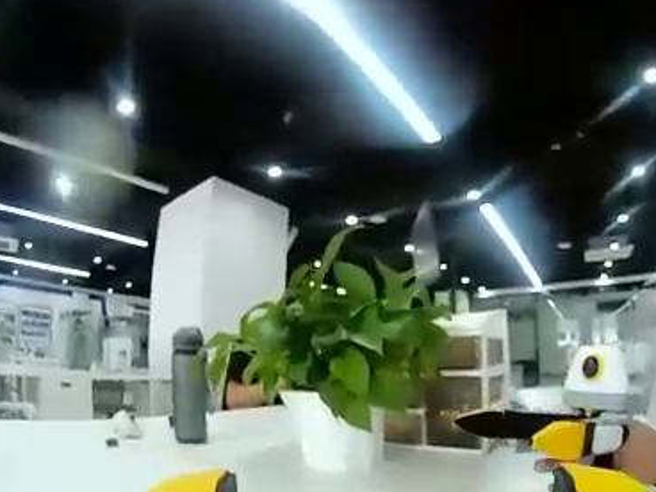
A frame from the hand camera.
Query: How far into the scene is pixel x=232, y=311, counting from the camera, in m? Answer in a sentence.
Result: I'd estimate 3.42m.
Query: How far into the scene is pixel x=323, y=284, counting from the camera, in m? Answer in a sentence.
Result: I'd estimate 0.56m.
Query: How far into the scene is pixel x=289, y=166, counting from the camera, in m? Answer in a sentence.
Result: I'd estimate 3.75m.
Query: How far into the scene is pixel x=86, y=271, counting from the camera, in m? Answer in a sentence.
Result: I'd estimate 5.55m.
Query: How far into the scene is pixel x=576, y=236, counting from the camera, in m? Answer in a sentence.
Result: I'd estimate 4.37m.
Query: How far into the scene is pixel x=309, y=319, counting from the camera, in m? Answer in a sentence.
Result: I'd estimate 0.52m.
Query: So how far away from us is pixel x=280, y=81 in this picture, in m? Tell me briefly.
Result: Looks like 2.68m.
